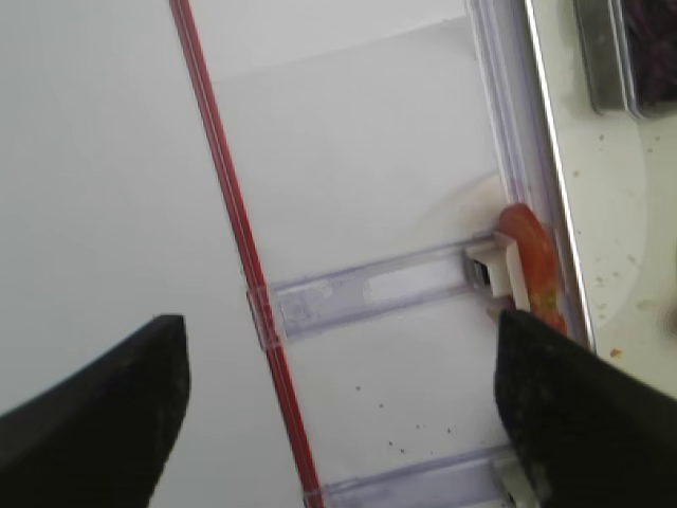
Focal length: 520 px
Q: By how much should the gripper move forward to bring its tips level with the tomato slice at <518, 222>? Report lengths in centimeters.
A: 14.2 centimeters.
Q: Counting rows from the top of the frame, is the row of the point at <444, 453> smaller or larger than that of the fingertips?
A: Larger.
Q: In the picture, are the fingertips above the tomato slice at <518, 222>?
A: No.
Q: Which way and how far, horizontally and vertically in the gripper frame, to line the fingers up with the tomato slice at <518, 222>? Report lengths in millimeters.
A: 91 millimeters right; 22 millimeters down.
